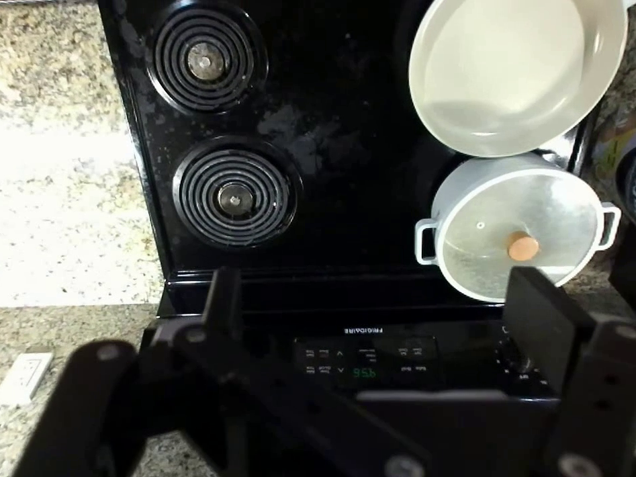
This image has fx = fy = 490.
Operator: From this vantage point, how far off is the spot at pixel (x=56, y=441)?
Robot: 8.0 cm
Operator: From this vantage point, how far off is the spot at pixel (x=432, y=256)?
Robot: 79.4 cm
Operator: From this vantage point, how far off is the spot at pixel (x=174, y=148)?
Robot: 69.7 cm
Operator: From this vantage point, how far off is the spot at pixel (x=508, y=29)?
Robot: 63.8 cm
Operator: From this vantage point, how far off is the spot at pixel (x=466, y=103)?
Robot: 68.1 cm
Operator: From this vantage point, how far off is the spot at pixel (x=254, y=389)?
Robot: 8.8 cm
